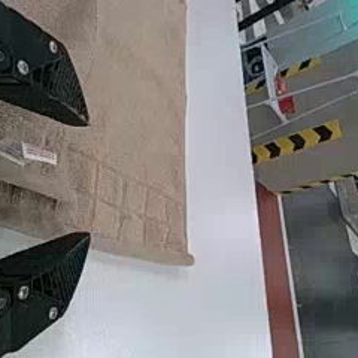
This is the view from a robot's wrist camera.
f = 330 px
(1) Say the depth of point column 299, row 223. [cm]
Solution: 354.6
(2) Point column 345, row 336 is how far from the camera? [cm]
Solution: 384.4
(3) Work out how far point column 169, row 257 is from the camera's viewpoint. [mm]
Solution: 310
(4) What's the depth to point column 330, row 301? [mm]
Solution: 3731
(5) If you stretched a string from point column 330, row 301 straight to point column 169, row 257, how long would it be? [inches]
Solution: 162.3
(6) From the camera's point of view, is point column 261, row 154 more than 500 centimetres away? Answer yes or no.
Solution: no
